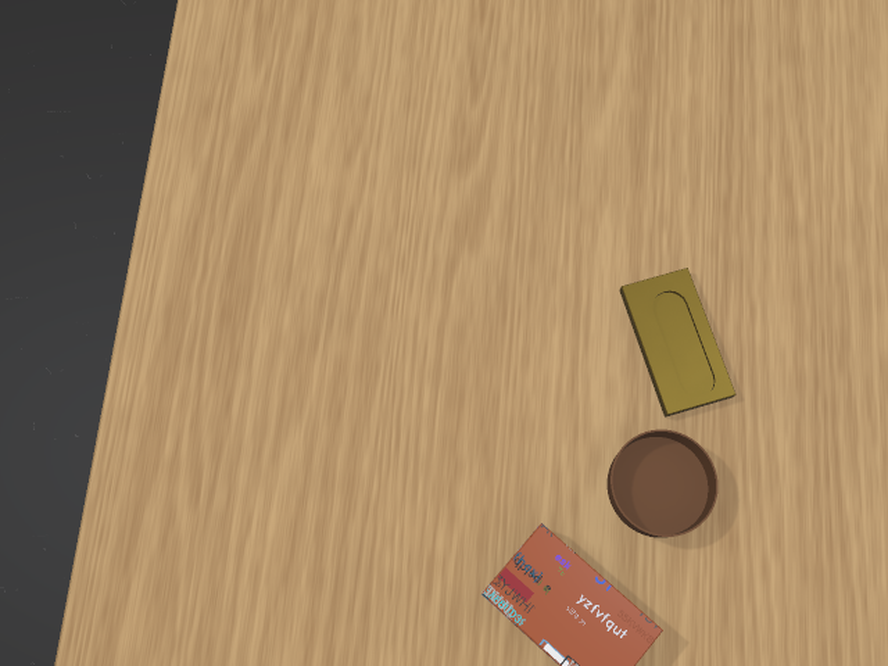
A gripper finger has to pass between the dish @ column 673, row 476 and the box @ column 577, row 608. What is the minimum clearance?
1.4 inches
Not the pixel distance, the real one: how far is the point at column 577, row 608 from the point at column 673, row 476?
4.2 inches
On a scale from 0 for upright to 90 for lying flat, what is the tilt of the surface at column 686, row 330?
89 deg
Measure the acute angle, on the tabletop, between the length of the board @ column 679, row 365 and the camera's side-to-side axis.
74 deg
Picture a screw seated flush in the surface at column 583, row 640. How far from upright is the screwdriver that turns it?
0 deg
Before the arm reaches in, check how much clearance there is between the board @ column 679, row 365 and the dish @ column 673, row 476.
0.5 inches
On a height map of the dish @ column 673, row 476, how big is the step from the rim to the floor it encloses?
0.7 inches
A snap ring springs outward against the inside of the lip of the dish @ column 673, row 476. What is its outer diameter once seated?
2.5 inches
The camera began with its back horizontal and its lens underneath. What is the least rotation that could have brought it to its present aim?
16 deg
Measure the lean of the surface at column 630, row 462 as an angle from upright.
90 deg
